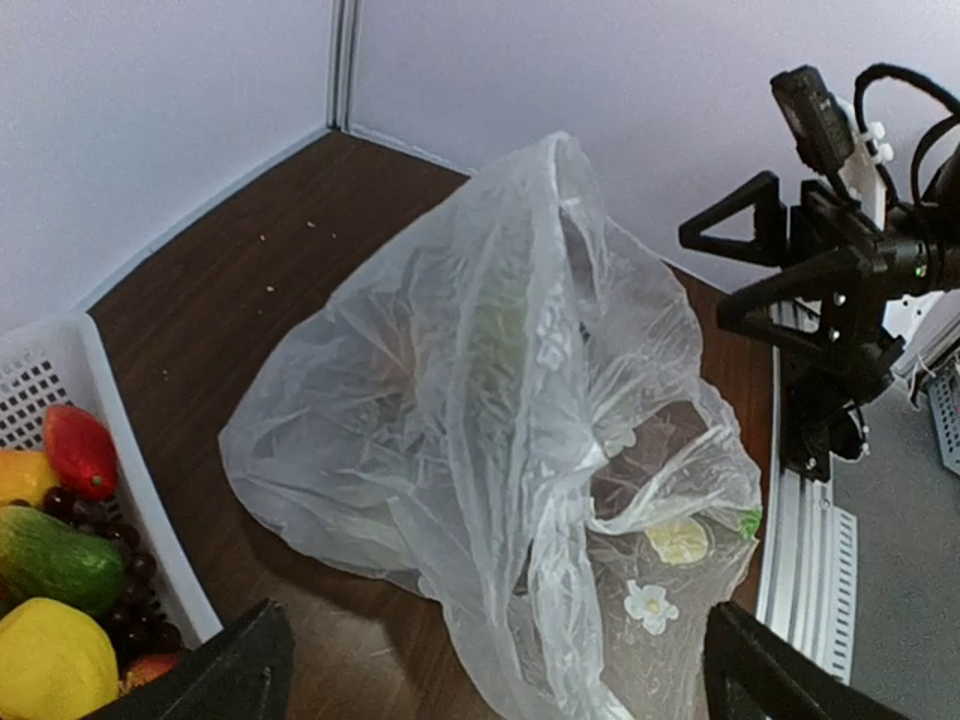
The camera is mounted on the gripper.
Query: remaining end effector advance to the bag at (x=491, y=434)?
(1) 33 mm
(2) 55 mm
(3) 19 mm
(4) 92 mm
Result: (2) 55 mm
Query: Estimate the straight-line distance from the gripper tips to the white lattice plastic basket at (x=54, y=360).
(1) 594 mm
(2) 388 mm
Result: (2) 388 mm
Query: How much do the fingers need to go left or right to get in line with the bag (mm)?
Result: 2 mm left.
Query: Find how much the bag is above or below the end effector axis, per the wrist camera. Report lengths in mm.
Result: 16 mm up.
